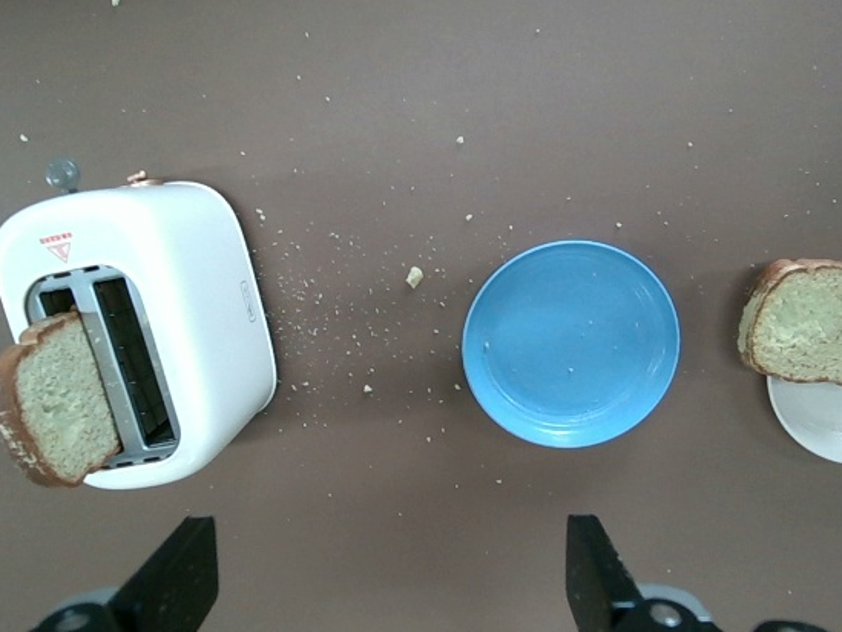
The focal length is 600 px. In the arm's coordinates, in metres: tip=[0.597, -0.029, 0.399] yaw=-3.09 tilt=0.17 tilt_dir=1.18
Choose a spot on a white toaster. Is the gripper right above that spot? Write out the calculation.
White toaster: at (181, 281)
Going straight down, the gripper lands at: (450, 265)
Offset right in the image ≈ -0.187 m
Offset up in the image ≈ 0.017 m (measured in the arm's xy plane; from this camera angle, the point appears below the landing spot)
Image right, in the arm's axes = (cos(yaw), sin(yaw)) = (cos(-3.09), sin(-3.09)) = (-0.999, -0.052)
Image up, in the arm's axes = (-sin(yaw), cos(yaw)) = (0.052, -0.999)
Move = offset right × image right + offset up × image up = -0.187 × (-0.999, -0.052) + 0.017 × (0.052, -0.999) = (0.188, -0.007) m
Target = tip + move = (0.597, -0.029) + (0.188, -0.007) = (0.785, -0.036) m
Length of the move = √(0.188² + (-0.007)²) = 0.188 m
Lined up (within 0.02 m)? 0.188 ≥ 0.02, so no
